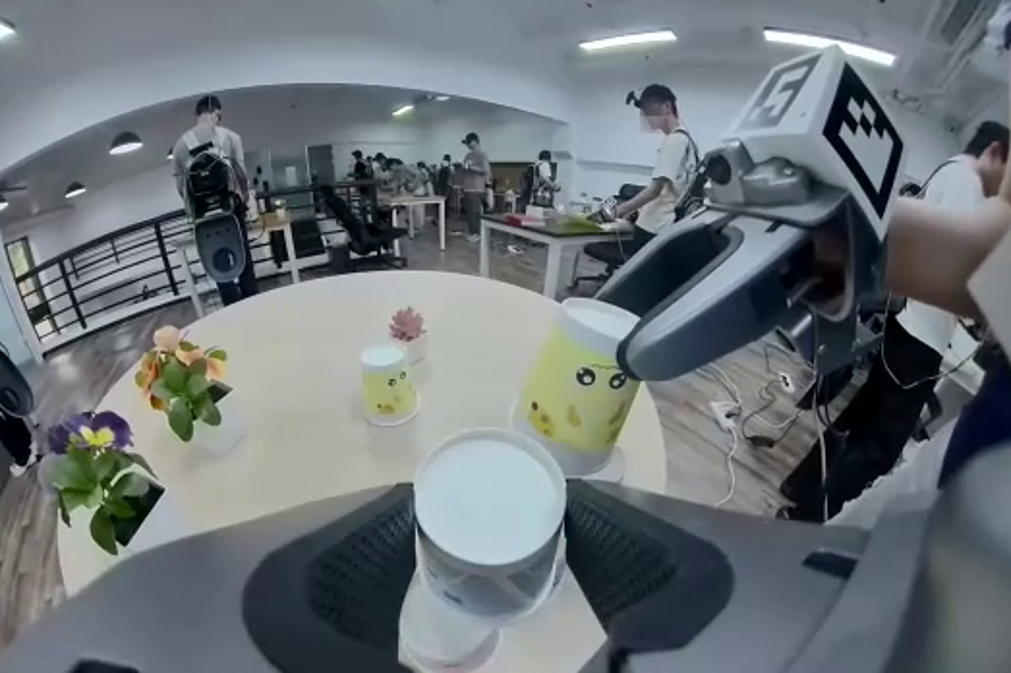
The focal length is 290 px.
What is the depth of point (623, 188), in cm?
278.4
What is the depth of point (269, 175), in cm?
326.8
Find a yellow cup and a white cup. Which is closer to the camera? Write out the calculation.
Yellow cup: pixel (389, 399), depth ≈ 32.4 cm
White cup: pixel (488, 490), depth ≈ 9.1 cm
Compare the depths: 9.1 < 32.4
Closer: white cup
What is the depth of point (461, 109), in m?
4.353
